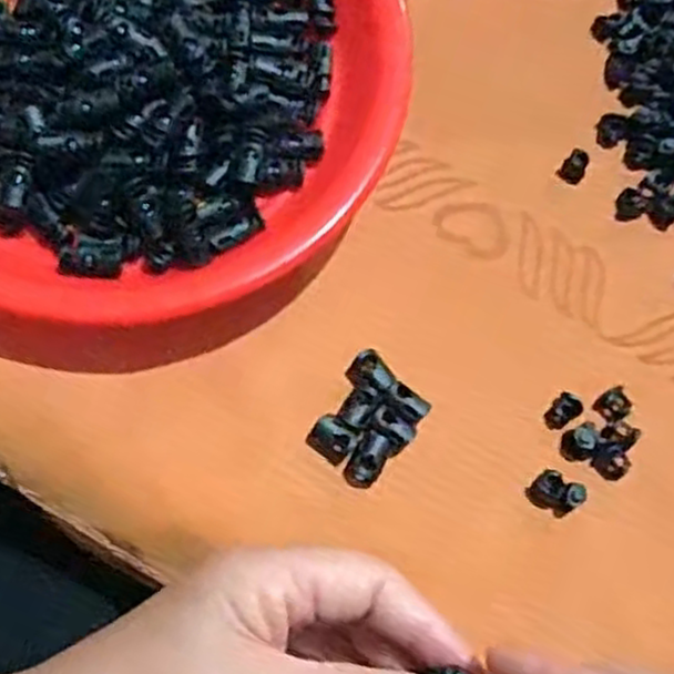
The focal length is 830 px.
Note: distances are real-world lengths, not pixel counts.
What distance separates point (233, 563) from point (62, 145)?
7.93 inches

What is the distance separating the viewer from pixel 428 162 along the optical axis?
41.6cm

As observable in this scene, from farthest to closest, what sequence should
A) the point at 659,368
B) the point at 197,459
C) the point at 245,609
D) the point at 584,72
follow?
1. the point at 584,72
2. the point at 659,368
3. the point at 197,459
4. the point at 245,609

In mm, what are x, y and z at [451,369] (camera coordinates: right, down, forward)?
(51, 16, 385)

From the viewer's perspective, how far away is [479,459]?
0.375 m

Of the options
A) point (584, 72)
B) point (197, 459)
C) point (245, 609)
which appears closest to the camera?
point (245, 609)

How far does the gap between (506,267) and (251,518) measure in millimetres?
170

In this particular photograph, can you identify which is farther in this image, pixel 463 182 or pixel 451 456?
pixel 463 182

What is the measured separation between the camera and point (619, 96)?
446 millimetres

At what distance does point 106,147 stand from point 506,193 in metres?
0.191

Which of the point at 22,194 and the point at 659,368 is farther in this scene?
the point at 659,368

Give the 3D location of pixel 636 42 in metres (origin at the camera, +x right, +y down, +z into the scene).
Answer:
(0.148, -0.146, 0.449)

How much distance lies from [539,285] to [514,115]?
9.0cm

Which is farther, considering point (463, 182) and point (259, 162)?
point (463, 182)

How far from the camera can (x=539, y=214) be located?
42.0 centimetres

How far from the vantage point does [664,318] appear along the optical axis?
411 mm

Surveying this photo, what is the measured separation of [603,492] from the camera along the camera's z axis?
0.377 metres

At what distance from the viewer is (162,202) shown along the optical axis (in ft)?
1.181

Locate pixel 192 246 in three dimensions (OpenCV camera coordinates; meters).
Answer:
(-0.064, -0.039, 0.360)

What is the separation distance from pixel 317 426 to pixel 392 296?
7.5 cm

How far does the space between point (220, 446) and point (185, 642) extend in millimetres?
131

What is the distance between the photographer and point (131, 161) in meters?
0.356

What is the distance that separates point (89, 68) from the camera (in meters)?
0.362
